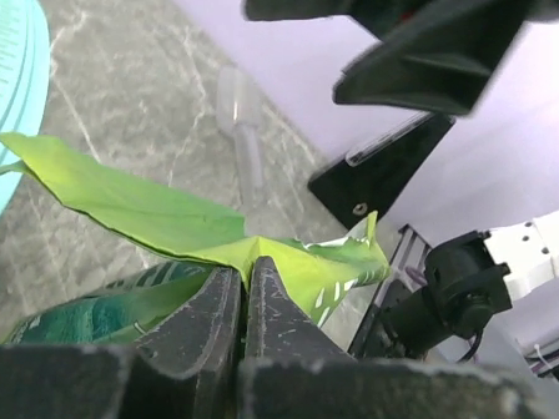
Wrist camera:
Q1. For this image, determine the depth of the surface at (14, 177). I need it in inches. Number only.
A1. 10.2

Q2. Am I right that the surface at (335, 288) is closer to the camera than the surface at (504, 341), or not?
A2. Yes

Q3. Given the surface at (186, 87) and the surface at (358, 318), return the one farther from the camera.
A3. surface at (186, 87)

